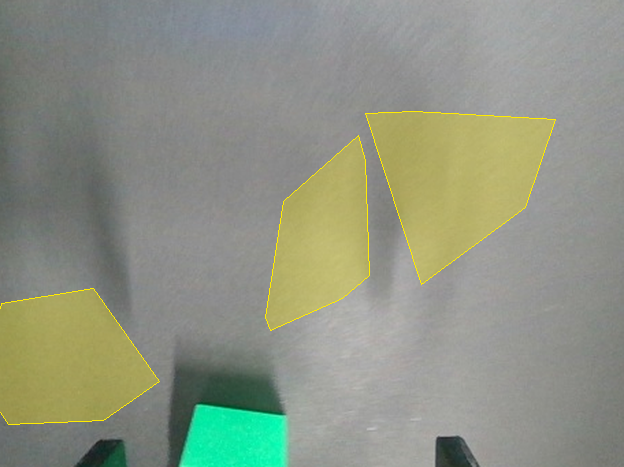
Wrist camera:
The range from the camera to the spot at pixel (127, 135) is 172mm.
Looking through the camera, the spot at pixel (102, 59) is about 165mm away.
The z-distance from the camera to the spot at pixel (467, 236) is 187mm.
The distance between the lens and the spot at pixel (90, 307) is 186mm.
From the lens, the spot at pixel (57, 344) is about 189mm away.
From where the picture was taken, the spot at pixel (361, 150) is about 177mm away.
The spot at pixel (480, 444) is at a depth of 212mm.
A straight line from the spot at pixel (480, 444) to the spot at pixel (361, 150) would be 131mm long.
